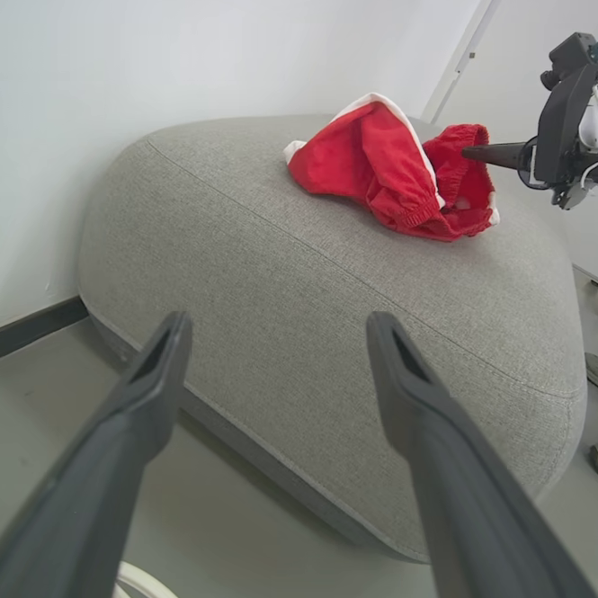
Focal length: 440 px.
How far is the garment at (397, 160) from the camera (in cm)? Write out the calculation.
Physical size ≈ 9.3 cm
Edge pixels: (379, 222), (409, 123)
Size in pixels = sqrt((409 - 379)^2 + (222 - 123)^2) = 103 px
Distance = focal length * physical size / size in pixels = 440 * 9.3 / 103 = 39.7 cm
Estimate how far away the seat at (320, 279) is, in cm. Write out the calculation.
Physical size ≈ 52.2 cm
Edge pixels: (143, 138), (563, 472)
Size in pixels = sqrt((563 - 143)^2 + (472 - 138)^2) = 537 px
Distance = focal length * physical size / size in pixels = 440 * 52.2 / 537 = 42.8 cm
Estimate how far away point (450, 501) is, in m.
0.072
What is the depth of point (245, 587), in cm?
47.4
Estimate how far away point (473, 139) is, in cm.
43.8
